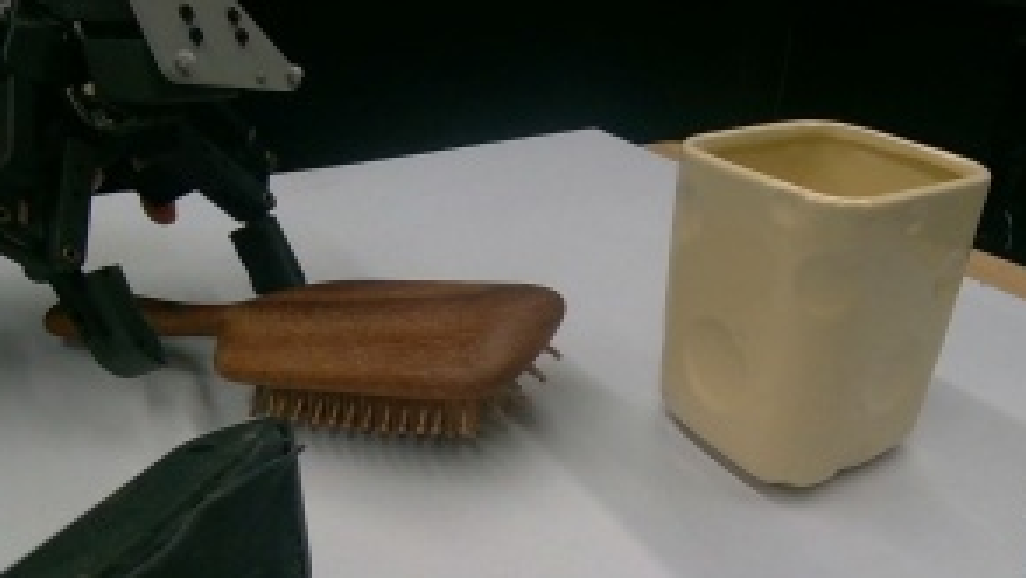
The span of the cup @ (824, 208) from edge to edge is 0.099 m.
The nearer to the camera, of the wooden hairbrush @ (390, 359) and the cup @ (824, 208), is the cup.
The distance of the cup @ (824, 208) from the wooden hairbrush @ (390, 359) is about 0.147 m.
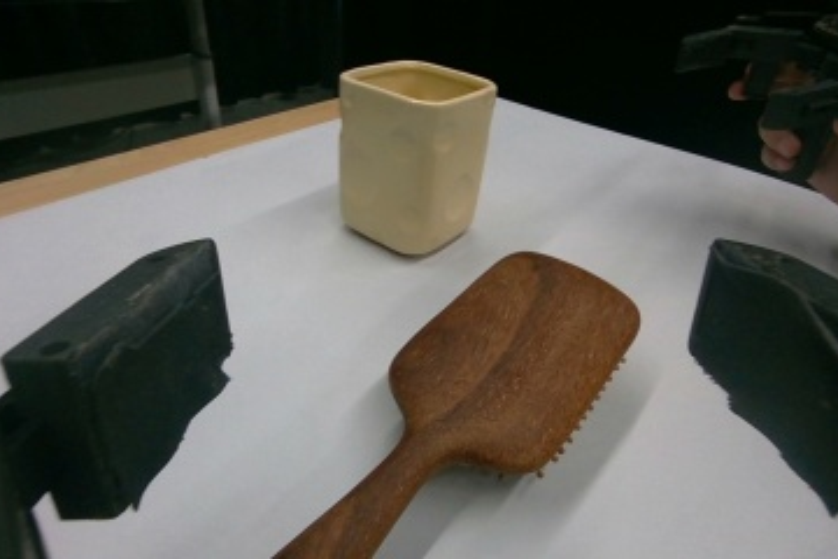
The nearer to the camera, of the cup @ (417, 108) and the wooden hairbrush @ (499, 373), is the wooden hairbrush.
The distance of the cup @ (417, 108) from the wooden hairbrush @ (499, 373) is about 0.159 m.
